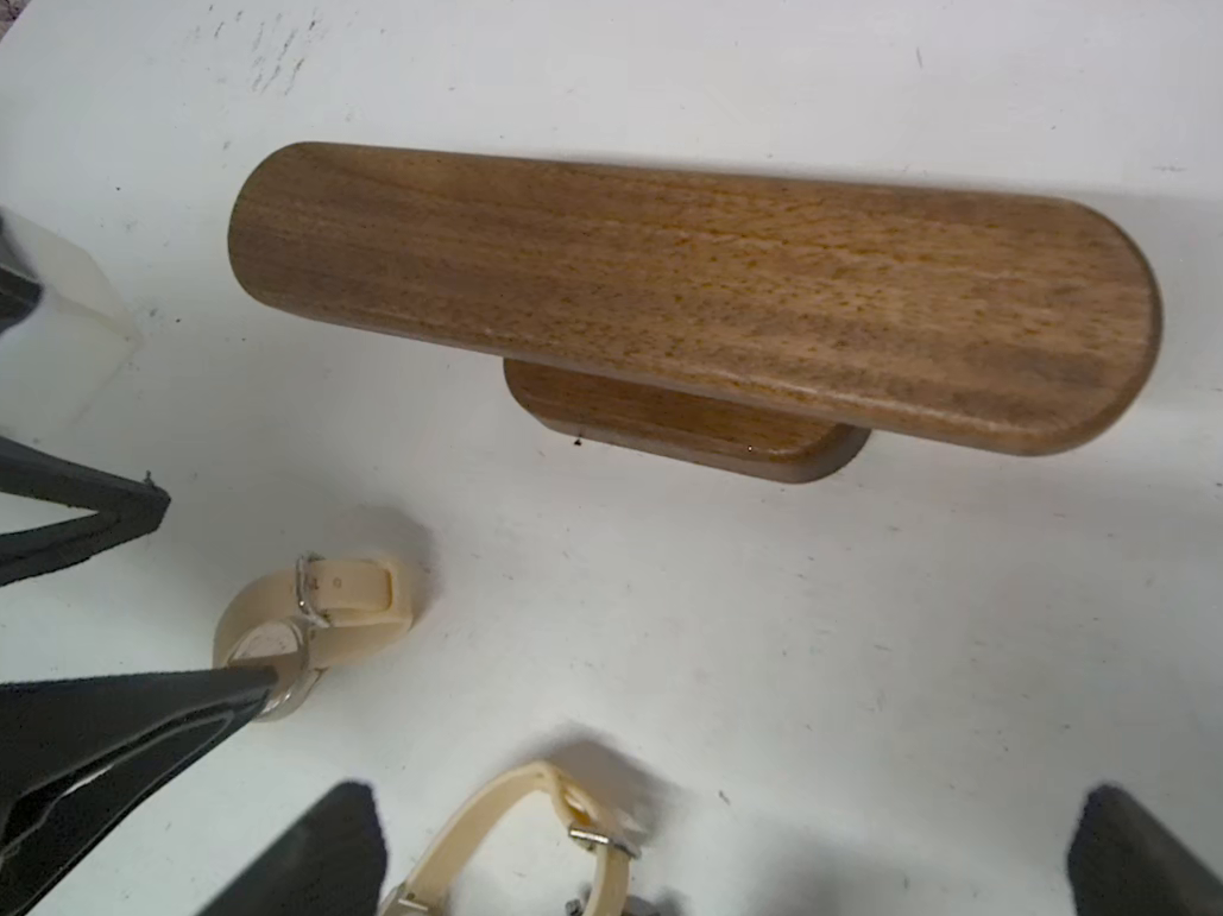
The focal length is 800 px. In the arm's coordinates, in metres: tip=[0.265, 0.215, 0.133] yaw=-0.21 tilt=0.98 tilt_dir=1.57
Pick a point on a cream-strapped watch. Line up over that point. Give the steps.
Cream-strapped watch: pixel (588, 817)
Where the gripper would land: (865, 831)
Offset right in the image ~ -0.069 m
Offset up in the image ~ 0.003 m
Image right, in the arm's axes = (cos(yaw), sin(yaw)) = (cos(-0.21), sin(-0.21)) = (0.978, -0.208)
Image up, in the arm's axes = (-sin(yaw), cos(yaw)) = (0.208, 0.978)
Move = offset right * image right + offset up * image up = -0.069 * (0.978, -0.208) + 0.003 * (0.208, 0.978) = (-0.067, 0.017) m
Goal = tip + move = (0.265, 0.215) + (-0.067, 0.017) = (0.198, 0.232) m
Distance to move = sqrt((-0.067)**2 + 0.017**2) = 0.069 m
Lined up already (within 0.02 m)? 0.069 >= 0.02, so no
